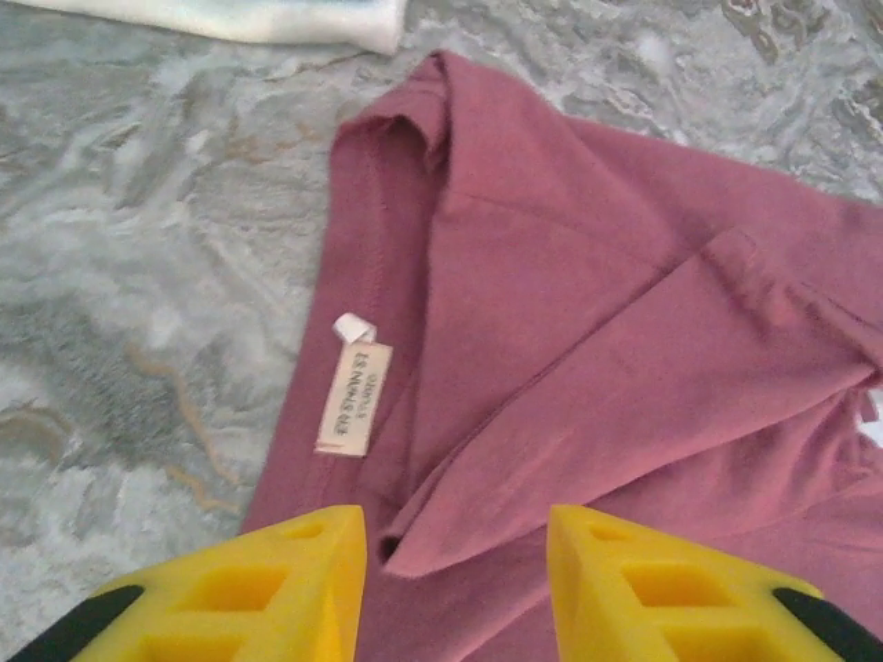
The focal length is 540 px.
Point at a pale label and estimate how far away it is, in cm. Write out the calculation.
Position in the image: (355, 400)
Opposite edges: (345, 456), (365, 321)
Size in the image = √((365 - 345)² + (456 - 321)²) = 136 px
Actual size ≈ 4.8 cm
Distance from the camera = focal length × actual size / size in the image = 540 × 4.8 / 136 = 19.1 cm
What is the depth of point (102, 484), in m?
0.17
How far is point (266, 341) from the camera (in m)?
0.19
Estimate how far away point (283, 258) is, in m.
0.20
